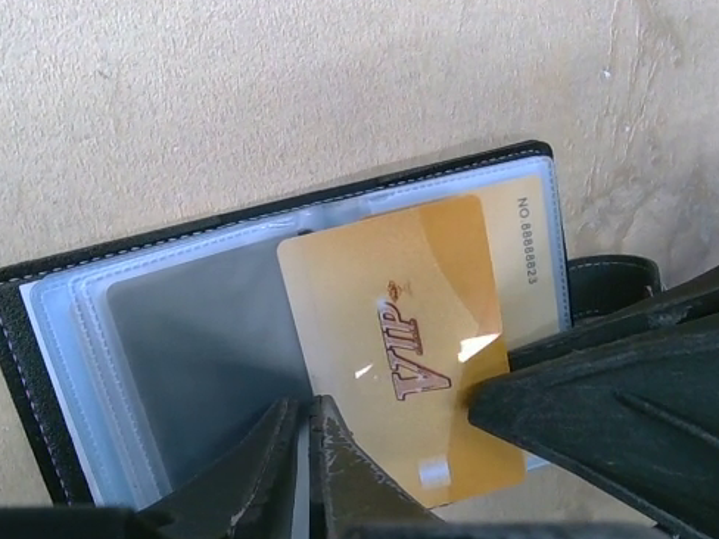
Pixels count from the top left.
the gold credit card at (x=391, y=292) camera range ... 14.7 cm
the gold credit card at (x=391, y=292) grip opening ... 5.3 cm
